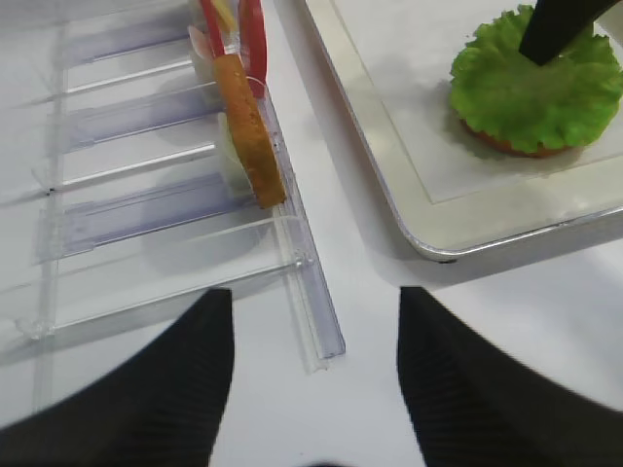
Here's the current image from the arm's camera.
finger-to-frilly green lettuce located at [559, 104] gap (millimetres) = 296
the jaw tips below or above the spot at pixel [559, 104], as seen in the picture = below
